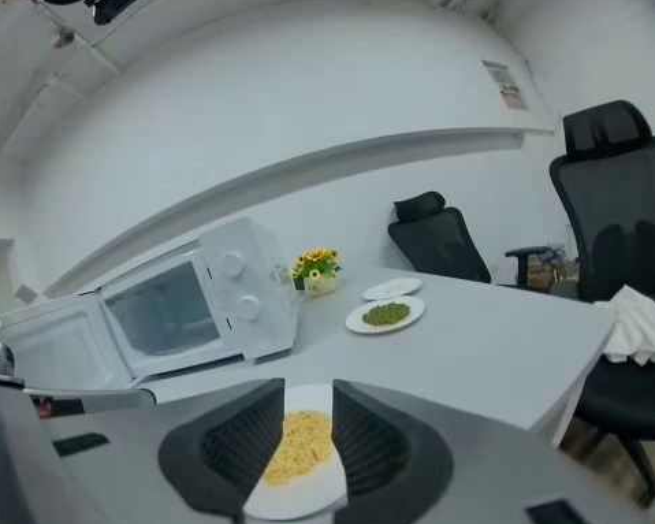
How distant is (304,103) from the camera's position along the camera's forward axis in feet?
3.92

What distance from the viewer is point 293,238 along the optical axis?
136.5 cm

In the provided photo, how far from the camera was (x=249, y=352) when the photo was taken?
34.8 cm

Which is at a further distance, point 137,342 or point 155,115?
point 155,115

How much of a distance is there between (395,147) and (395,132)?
150 mm

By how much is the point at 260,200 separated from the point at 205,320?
93.4 centimetres

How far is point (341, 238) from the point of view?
1.40 m

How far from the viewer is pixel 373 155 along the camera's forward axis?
4.611 ft

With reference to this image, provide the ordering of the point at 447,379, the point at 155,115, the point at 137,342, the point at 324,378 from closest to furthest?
the point at 447,379 → the point at 324,378 → the point at 137,342 → the point at 155,115

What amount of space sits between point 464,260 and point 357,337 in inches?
45.53

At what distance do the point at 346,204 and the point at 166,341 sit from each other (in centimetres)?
126.9

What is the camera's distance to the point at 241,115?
3.760 feet

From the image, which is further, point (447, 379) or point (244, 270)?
point (244, 270)

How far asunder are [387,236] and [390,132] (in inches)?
28.22

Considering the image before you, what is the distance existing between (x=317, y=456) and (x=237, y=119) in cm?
161.1

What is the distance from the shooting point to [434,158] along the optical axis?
1.47m

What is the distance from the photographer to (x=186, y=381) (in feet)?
1.12

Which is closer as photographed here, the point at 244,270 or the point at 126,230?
the point at 244,270

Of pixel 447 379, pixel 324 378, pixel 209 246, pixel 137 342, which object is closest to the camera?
pixel 447 379

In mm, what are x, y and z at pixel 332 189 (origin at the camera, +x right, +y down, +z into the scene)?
(42, -496, 1380)

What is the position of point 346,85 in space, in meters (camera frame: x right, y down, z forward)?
(0.160, -1.241, 1.223)

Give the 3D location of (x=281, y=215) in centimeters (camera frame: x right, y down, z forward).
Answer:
(-30.8, -31.5, 134.6)

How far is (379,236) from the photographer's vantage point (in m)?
1.44
